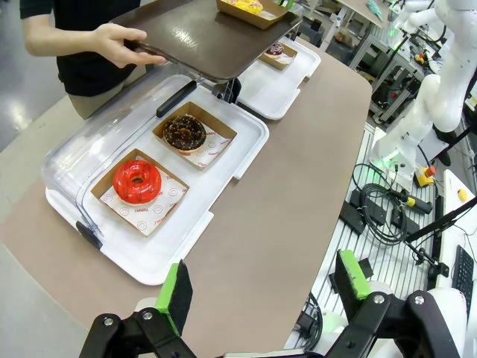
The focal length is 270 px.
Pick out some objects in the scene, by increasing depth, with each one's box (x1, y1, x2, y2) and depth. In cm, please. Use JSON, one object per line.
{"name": "white plastic tray", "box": [46, 75, 268, 285], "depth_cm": 43.9}
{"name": "clear plastic lid", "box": [42, 63, 195, 231], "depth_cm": 45.5}
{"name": "cardboard food tray", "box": [91, 148, 189, 230], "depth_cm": 46.7}
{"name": "red donut", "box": [113, 160, 162, 204], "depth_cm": 47.5}
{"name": "chocolate donut", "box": [163, 114, 206, 153], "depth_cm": 55.9}
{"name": "cardboard food tray", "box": [153, 101, 236, 170], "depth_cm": 60.2}
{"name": "white plastic tray", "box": [238, 37, 320, 120], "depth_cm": 74.0}
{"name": "chocolate donut", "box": [266, 43, 283, 55], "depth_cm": 82.2}
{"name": "cardboard food tray", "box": [259, 42, 297, 71], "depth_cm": 86.7}
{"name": "red emergency stop button", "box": [425, 166, 436, 178], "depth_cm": 92.8}

